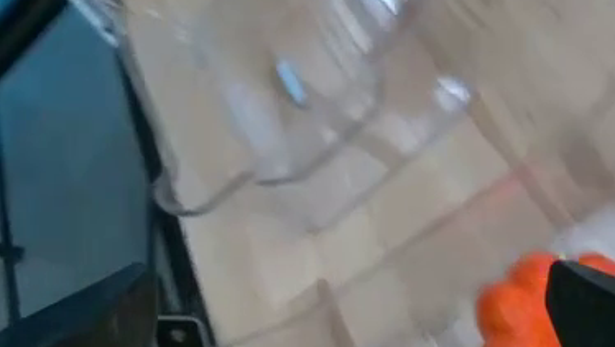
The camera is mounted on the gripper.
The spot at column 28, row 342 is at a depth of 7.0 cm.
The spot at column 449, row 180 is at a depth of 30.2 cm.
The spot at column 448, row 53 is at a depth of 32.4 cm.
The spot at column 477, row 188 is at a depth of 29.1 cm.
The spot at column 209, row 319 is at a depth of 37.0 cm.
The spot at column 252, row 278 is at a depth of 35.8 cm.
